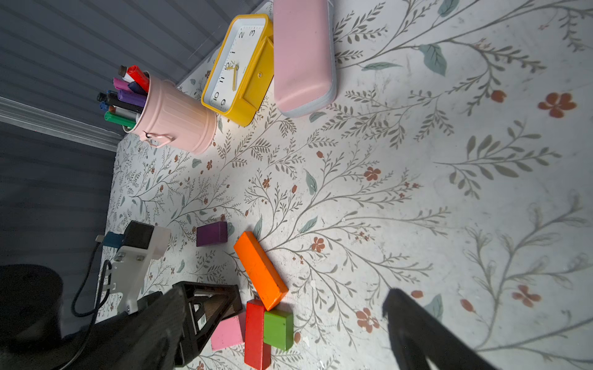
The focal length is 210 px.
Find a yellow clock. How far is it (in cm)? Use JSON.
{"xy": [237, 84], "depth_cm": 31.6}
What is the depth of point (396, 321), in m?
0.088
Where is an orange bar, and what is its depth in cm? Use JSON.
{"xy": [270, 287], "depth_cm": 23.7}
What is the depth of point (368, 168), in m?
0.213
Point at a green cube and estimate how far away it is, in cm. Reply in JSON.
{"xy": [279, 329], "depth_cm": 22.1}
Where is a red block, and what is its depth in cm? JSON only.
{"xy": [258, 351], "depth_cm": 23.1}
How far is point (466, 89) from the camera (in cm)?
17.7
